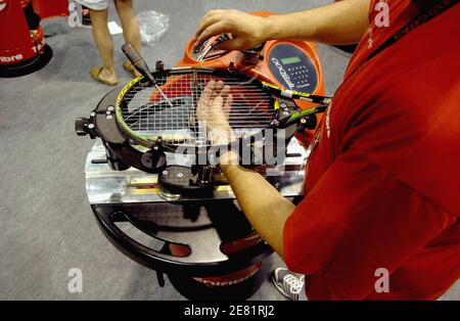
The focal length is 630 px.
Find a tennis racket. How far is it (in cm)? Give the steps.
Pixel: (183, 97)
Edge pixels: (116, 105), (326, 107)
Size in the image = √((326 - 116)² + (107 - 105)²) = 210 px
Actual size ≈ 45.0 cm
Distance = focal length × actual size / size in the image = 630 × 45.0 / 210 = 135.0 cm
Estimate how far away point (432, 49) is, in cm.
93.0
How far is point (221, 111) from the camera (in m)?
1.270
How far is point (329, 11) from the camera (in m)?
1.392
